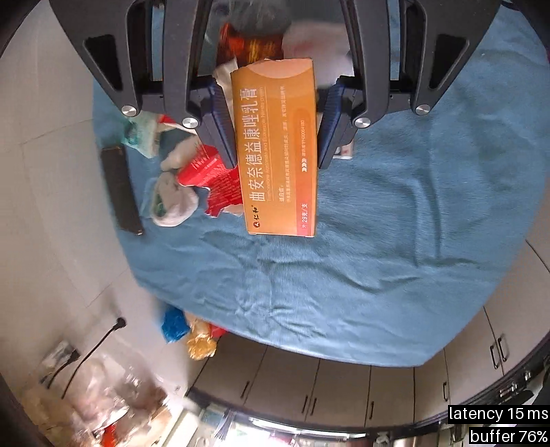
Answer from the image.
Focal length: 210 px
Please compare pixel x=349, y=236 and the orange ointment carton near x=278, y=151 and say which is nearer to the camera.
Should be the orange ointment carton near x=278, y=151.
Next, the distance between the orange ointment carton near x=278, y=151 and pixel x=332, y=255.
They're about 15.8 centimeters apart.
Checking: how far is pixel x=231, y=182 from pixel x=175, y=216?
I'd say 7.8 centimeters.
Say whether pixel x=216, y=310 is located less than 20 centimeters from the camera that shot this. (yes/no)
No.
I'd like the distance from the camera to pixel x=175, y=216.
It's roughly 21.6 centimeters from the lens.
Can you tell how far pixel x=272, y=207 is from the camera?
12.5 centimeters from the camera.
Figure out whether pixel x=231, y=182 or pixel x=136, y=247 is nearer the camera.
Pixel x=231, y=182 is in front.
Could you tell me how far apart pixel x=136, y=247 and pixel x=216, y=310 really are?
It comes to 20.6 centimeters.
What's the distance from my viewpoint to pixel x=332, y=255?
Close to 22.9 centimeters.
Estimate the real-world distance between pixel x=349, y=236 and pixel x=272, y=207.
Roughly 12.0 centimeters in a straight line.
